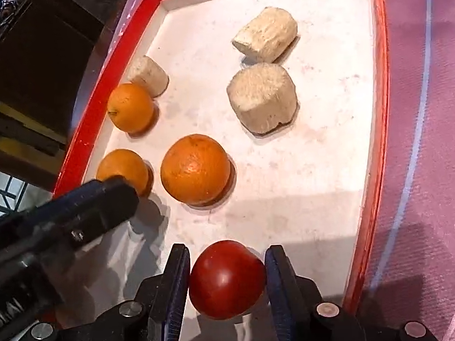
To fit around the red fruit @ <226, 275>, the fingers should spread 1.1 inches.
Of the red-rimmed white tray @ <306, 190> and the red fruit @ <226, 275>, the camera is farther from the red-rimmed white tray.
